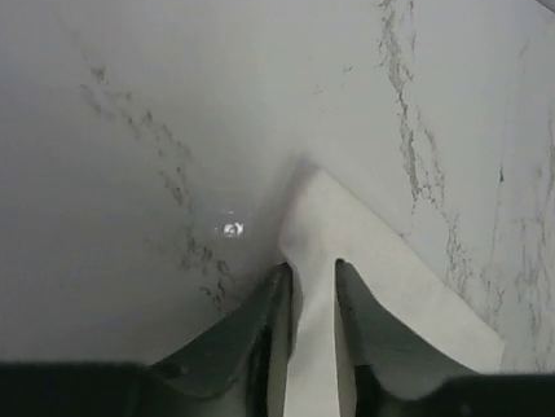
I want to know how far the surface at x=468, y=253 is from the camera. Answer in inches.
9.2 in.
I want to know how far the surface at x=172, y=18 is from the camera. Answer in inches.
4.8 in.
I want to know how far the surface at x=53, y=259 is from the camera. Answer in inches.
4.4 in.
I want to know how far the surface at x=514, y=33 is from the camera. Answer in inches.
9.3 in.
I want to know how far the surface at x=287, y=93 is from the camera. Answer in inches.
5.8 in.
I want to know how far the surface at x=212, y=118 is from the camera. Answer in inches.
5.2 in.
